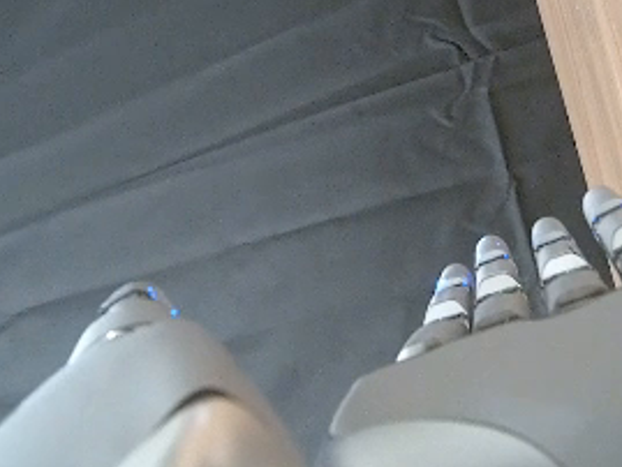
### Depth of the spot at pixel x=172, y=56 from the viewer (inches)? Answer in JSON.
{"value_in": 24.1}

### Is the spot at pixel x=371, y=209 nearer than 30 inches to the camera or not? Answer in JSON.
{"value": true}

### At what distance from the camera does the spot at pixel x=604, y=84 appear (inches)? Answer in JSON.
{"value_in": 12.9}

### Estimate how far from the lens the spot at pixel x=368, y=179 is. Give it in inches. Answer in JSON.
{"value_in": 20.7}

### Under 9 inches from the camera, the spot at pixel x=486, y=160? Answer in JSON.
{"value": false}

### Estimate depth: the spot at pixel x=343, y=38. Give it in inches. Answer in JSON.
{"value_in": 21.3}

